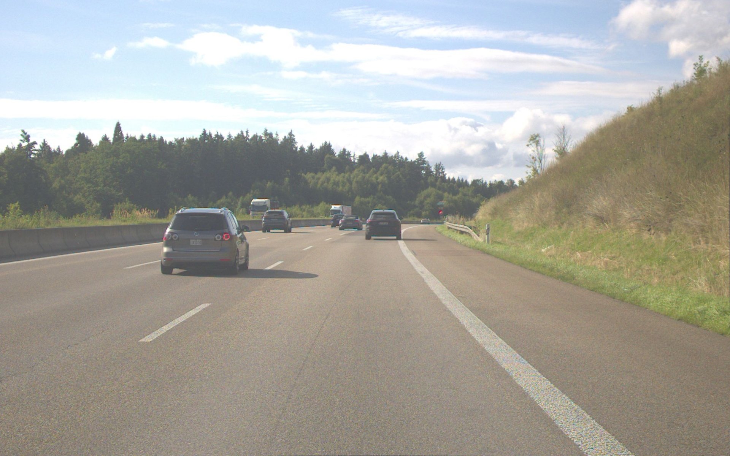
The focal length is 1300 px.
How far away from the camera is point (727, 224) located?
1188 inches

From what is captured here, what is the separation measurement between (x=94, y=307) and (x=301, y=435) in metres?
11.7

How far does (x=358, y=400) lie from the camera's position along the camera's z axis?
1038cm

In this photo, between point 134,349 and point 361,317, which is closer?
point 134,349

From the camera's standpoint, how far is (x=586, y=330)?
55.0ft

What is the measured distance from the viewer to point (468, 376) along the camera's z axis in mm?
11945

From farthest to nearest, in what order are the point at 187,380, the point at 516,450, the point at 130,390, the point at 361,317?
the point at 361,317, the point at 187,380, the point at 130,390, the point at 516,450

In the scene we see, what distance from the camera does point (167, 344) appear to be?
14.5 metres

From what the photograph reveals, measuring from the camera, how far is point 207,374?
11.8m

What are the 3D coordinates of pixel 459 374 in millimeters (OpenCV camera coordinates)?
(906, 1395, 12140)

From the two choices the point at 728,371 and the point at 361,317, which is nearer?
the point at 728,371

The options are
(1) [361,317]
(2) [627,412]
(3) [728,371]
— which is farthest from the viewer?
(1) [361,317]

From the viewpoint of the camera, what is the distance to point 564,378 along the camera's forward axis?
38.7ft

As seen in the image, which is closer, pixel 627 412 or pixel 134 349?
pixel 627 412

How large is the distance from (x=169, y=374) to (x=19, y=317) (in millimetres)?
6677

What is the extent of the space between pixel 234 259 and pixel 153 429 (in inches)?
762

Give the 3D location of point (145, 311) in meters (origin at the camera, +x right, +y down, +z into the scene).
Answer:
(-3.17, 1.28, 19.02)

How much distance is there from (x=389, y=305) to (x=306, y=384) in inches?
362

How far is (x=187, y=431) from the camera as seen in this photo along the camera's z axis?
9.01 metres

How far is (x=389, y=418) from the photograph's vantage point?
9.54m

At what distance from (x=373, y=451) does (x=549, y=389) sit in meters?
3.29

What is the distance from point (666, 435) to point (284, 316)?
10275mm

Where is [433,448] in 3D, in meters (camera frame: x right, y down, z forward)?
(0.46, 1.43, 8.35)
